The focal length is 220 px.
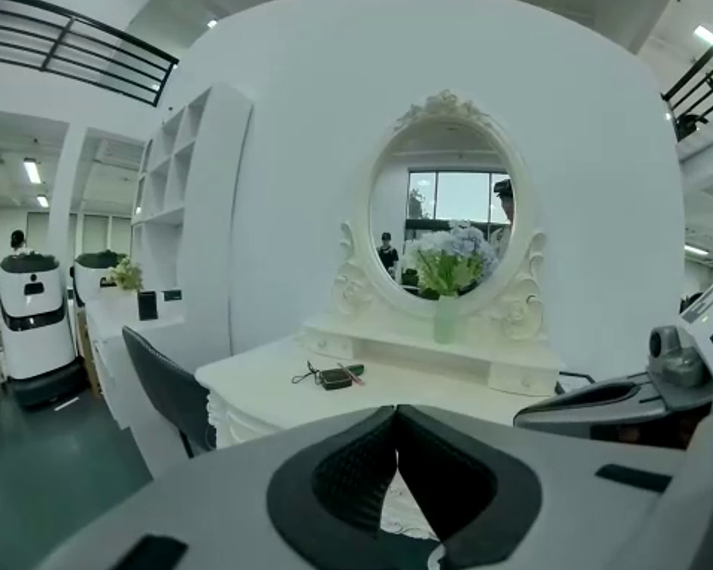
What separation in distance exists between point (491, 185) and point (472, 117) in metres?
0.225

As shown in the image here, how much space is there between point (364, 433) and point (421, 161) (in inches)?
31.07

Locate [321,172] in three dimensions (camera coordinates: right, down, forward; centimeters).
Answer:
(-14.5, -44.4, 85.2)

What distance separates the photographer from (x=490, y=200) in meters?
0.589

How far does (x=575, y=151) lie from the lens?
442 mm

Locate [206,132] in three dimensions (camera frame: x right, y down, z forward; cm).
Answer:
(-72.2, -71.9, 88.0)

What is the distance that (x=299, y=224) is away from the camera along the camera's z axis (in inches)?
35.74

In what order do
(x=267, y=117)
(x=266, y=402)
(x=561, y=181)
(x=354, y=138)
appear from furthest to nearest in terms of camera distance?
(x=267, y=117) > (x=354, y=138) > (x=561, y=181) > (x=266, y=402)

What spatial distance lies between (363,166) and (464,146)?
1.107ft

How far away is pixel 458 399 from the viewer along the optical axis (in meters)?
0.434

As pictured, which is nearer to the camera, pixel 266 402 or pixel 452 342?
pixel 266 402

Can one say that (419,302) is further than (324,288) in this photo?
No

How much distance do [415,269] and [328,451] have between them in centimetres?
50.1

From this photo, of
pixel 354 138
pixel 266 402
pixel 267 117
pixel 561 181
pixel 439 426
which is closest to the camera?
pixel 439 426

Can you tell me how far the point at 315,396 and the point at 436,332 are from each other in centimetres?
33.7

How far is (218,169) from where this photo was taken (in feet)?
3.233

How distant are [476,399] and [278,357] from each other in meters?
0.550

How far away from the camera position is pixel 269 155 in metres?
0.992

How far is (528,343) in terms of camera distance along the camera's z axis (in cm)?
50.5

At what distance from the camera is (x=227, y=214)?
107.5 centimetres

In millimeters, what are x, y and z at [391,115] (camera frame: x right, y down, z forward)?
(108, -616, 709)

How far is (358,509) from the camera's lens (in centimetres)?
6.6

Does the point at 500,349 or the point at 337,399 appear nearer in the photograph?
the point at 337,399
